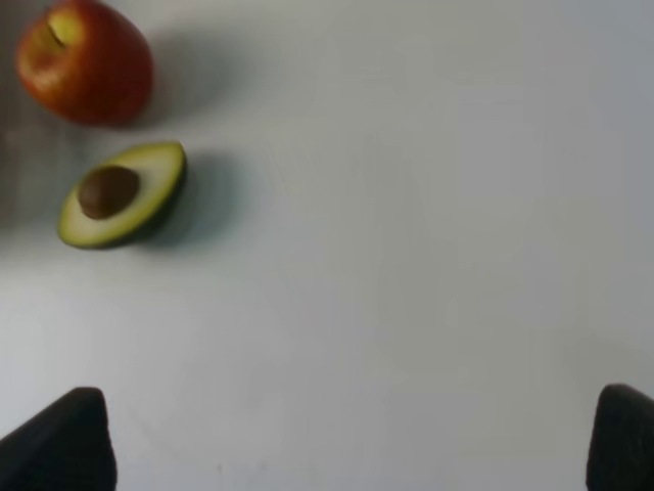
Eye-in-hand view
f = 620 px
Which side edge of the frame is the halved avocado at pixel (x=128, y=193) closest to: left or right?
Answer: left
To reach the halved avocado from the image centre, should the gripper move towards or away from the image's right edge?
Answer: away from
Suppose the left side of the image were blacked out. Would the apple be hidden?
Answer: yes
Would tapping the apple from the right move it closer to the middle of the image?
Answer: no
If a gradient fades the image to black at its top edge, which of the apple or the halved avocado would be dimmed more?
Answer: the apple
